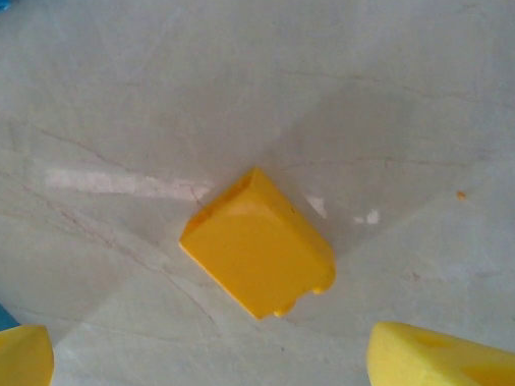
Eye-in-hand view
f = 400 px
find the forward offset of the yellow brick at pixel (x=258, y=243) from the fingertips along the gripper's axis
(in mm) 32
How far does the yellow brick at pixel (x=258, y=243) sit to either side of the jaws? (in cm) 1.5 to the right
